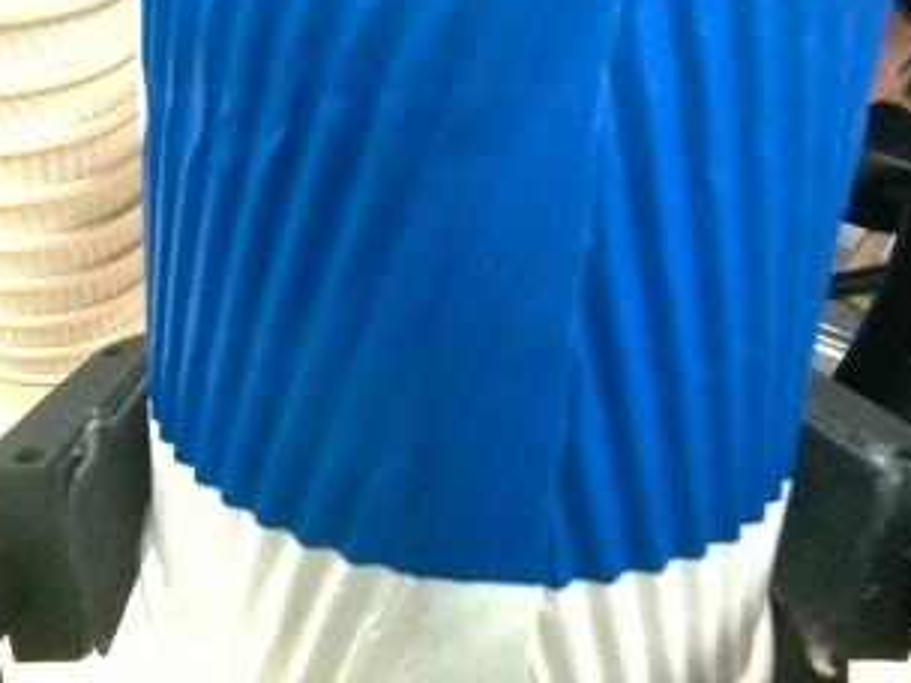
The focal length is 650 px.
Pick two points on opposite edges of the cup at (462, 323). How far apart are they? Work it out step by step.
Actual size ≈ 5.9 cm
Endpoints: (151, 323), (816, 323)
Size in the image = 816 - 151 = 665 px
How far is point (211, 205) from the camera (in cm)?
5.2
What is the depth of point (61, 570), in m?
0.065
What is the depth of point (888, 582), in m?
0.062
